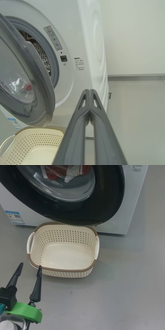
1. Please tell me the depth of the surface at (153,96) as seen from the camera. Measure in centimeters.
approximately 82.2 cm
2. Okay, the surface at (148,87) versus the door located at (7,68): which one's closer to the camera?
the door located at (7,68)
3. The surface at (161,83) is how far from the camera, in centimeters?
approximately 94.0 cm
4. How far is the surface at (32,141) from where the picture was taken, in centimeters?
approximately 60.0 cm
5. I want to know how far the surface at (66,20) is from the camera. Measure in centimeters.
approximately 32.6 cm
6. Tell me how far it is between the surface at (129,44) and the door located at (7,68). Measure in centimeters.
approximately 79.3 cm
